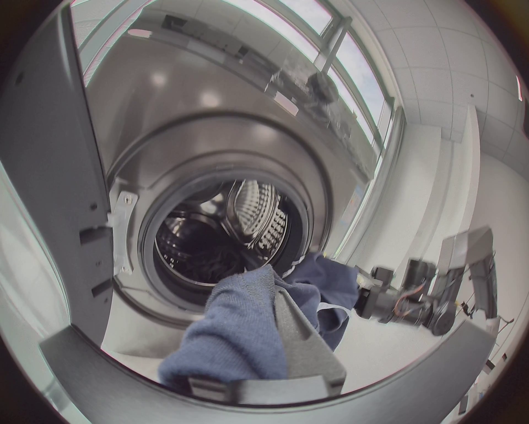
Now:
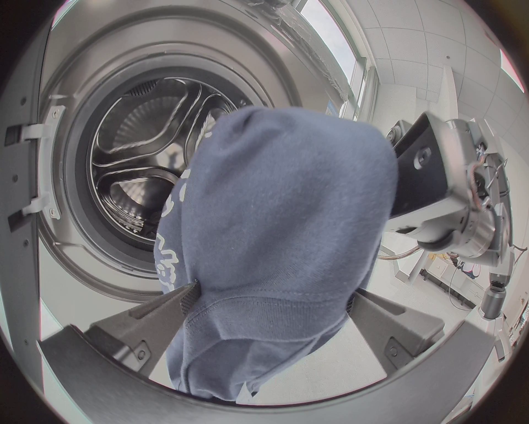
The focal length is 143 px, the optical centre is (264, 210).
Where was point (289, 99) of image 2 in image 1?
[324, 192]
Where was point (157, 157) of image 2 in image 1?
[201, 204]
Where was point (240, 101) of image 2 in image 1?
[285, 197]
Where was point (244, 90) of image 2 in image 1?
[290, 195]
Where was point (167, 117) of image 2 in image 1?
hidden
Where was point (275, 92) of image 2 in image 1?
[313, 189]
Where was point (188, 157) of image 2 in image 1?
[227, 206]
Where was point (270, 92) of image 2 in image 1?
[310, 190]
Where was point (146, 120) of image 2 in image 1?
hidden
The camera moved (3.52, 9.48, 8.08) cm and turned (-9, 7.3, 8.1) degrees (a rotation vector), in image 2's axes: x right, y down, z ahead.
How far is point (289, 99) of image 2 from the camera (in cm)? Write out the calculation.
Match in image 1: (324, 192)
Lens distortion: too large to triangulate
Depth ~ 20.6 cm
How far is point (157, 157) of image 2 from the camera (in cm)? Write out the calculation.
Match in image 1: (201, 204)
Lens distortion: too large to triangulate
Depth ~ 33.3 cm
